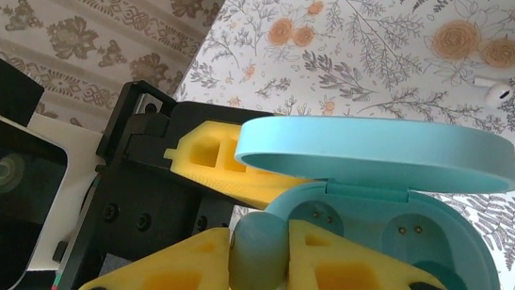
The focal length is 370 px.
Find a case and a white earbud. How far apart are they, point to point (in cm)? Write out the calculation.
Case: at (340, 155), depth ≈ 6.8 cm
White earbud: at (499, 93), depth ≈ 31.0 cm
Offset in the image plane ≈ 19.5 cm
Depth offset = 31.0 - 6.8 = 24.2 cm
Distance = √(offset in the image plane² + depth offset²) = √(19.5² + 24.2²) = 31.1 cm
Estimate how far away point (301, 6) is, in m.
0.48
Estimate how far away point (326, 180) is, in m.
0.10
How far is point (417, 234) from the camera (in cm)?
9.0
